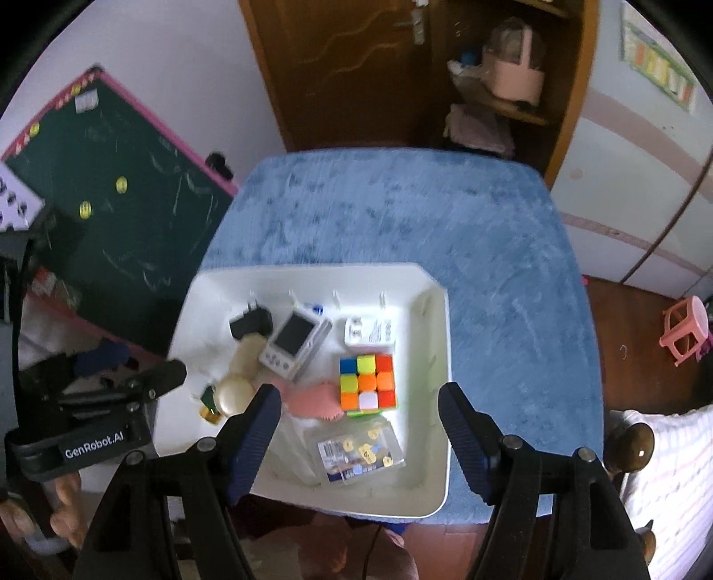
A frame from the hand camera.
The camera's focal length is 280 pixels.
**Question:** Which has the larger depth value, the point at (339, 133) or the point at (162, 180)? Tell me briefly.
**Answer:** The point at (339, 133), it's more distant.

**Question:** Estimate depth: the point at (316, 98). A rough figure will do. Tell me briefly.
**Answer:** It's roughly 1082 mm from the lens.

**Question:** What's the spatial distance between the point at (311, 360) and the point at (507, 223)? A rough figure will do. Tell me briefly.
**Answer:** Straight line: 374 mm.

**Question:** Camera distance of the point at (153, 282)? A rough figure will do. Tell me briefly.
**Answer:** 459 mm from the camera.

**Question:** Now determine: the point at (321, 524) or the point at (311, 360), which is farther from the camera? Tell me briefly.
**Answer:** The point at (321, 524) is the farther one.

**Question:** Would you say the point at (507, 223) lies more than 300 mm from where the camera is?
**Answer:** yes

